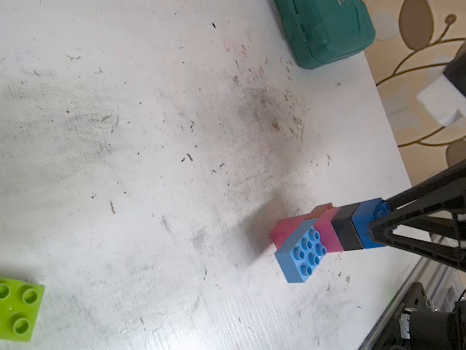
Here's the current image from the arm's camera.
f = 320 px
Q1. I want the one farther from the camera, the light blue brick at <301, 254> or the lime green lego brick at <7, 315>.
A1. The light blue brick

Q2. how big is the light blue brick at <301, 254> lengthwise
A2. Approx. 5 cm

